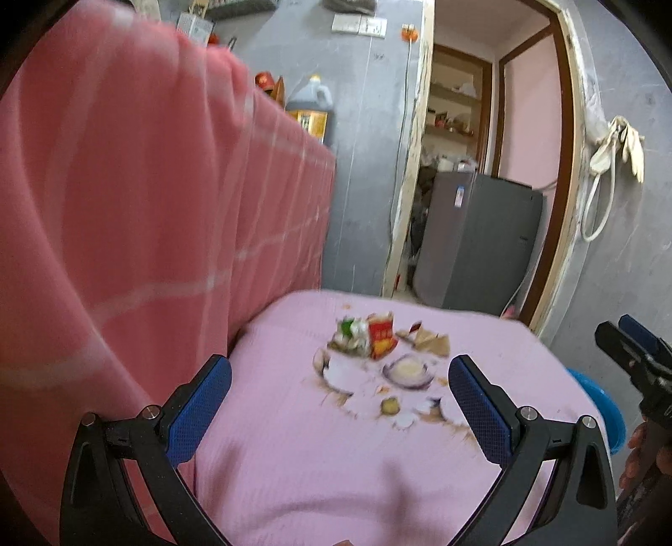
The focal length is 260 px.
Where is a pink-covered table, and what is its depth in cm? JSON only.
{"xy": [294, 453], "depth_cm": 14.7}
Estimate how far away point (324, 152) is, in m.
0.425
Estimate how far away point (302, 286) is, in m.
0.541
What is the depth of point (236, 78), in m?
0.096
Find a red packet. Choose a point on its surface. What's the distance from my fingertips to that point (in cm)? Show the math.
Where the fingertips would meet: pixel (336, 350), depth ≈ 13.1 cm
Red packet: pixel (381, 336), depth ≈ 26.3 cm
Forward = object depth - fingertip depth = 26.3 - 13.1 = 13.2 cm
Right of the fingertips ≈ 4.7 cm
Down from the fingertips ≈ 2.0 cm
Total distance = sqrt(forward^2 + right^2 + down^2) = sqrt(13.2^2 + 4.7^2 + 2.0^2) = 14.2 cm
